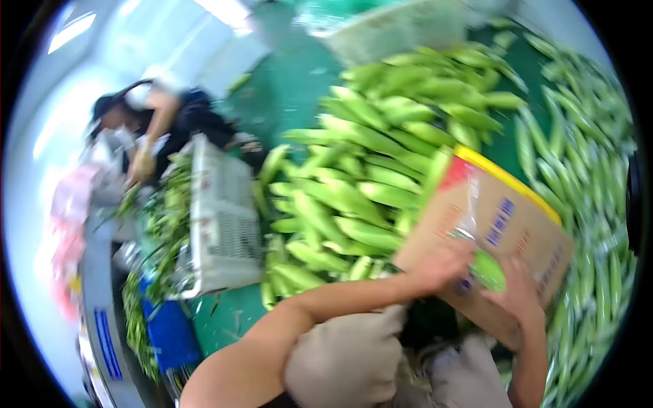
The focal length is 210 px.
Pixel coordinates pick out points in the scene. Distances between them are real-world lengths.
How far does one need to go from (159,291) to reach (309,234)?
70.0 centimetres

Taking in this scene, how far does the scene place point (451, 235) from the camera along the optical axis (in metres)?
0.37

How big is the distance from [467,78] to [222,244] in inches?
42.98

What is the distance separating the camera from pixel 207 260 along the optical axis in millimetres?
595

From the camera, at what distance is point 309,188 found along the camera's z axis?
0.66 m

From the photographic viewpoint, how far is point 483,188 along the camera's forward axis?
1.193 feet

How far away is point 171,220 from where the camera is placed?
70.6 cm

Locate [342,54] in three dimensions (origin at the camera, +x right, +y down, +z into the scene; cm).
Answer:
(7.1, -58.6, 66.2)

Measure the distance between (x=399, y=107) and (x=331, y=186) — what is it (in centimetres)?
32.9

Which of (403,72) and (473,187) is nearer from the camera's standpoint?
(473,187)

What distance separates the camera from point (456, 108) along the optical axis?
50.0 centimetres

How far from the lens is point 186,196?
0.69 meters

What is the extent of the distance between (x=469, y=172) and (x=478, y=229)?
0.13 metres

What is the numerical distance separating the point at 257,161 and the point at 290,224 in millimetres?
454

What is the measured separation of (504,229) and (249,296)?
101.2 centimetres

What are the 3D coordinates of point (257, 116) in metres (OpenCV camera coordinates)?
(-0.425, -0.556, 1.198)

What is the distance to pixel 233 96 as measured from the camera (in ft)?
4.84

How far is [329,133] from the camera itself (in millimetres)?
735

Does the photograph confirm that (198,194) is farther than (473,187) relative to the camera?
Yes

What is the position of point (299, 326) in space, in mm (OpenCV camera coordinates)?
(-38, 184, 275)
